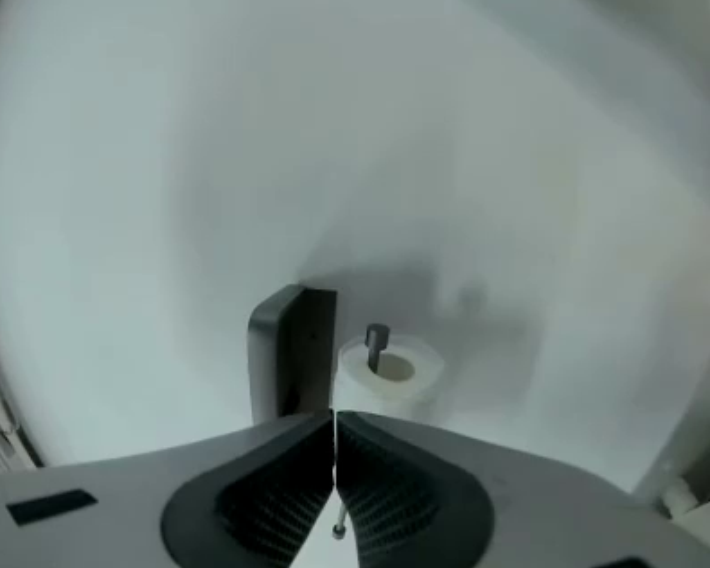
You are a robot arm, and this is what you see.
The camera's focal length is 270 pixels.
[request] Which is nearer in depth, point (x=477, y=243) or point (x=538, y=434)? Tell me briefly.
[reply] Point (x=477, y=243).
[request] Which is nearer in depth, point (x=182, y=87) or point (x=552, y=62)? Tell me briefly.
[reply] Point (x=552, y=62).
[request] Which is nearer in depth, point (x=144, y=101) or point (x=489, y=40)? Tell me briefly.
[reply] Point (x=489, y=40).
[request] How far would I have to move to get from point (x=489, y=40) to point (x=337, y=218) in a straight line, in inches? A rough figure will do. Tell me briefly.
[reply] It's about 9 in.
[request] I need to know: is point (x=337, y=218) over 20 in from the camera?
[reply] no
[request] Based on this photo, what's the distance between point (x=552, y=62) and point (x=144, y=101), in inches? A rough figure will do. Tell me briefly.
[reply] Estimated: 19 in.
